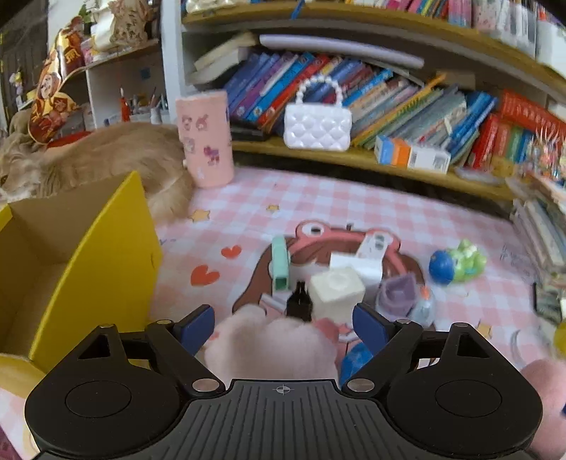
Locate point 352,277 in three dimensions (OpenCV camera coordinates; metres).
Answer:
(0.056, 0.028, 0.213)

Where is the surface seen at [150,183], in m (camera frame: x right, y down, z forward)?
(-0.218, -0.098, 0.383)

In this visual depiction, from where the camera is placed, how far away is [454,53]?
0.363 m

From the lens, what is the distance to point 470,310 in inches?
9.42

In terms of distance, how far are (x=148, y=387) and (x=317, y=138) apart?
1.543 feet

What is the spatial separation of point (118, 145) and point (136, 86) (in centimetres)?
55.9

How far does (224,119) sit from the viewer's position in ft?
1.247

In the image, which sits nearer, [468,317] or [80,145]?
[468,317]

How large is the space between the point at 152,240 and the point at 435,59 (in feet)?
1.990

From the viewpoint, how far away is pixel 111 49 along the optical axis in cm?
36.9

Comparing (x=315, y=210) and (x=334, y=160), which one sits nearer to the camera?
(x=315, y=210)

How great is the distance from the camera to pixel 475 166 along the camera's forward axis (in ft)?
1.410

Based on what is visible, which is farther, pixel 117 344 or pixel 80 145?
pixel 80 145

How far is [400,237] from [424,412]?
0.326 metres

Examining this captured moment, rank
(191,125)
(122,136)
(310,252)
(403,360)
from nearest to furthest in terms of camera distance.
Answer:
(403,360) < (310,252) < (191,125) < (122,136)

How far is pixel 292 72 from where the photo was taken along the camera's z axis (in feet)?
1.454

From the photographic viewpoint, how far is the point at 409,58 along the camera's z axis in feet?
1.165

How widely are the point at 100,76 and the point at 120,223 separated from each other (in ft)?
2.507

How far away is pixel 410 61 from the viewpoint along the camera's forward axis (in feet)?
1.175

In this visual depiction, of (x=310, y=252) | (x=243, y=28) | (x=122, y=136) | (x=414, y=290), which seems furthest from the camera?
(x=243, y=28)

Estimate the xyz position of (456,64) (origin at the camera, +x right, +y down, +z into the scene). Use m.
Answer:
(0.367, -0.383, 0.376)

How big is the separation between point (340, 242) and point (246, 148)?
29.5 cm

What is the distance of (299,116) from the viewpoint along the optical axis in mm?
435
